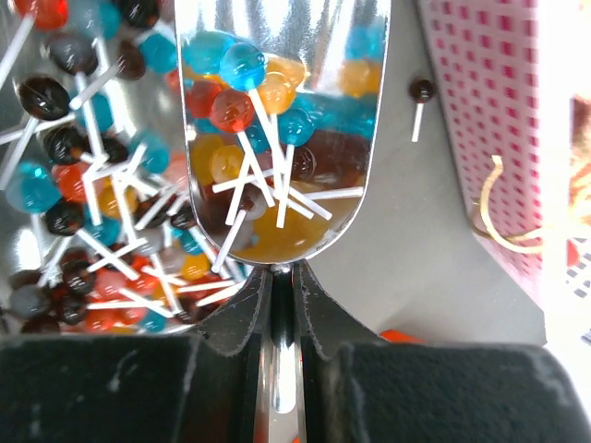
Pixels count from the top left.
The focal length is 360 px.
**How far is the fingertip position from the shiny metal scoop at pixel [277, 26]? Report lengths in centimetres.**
9.0 centimetres

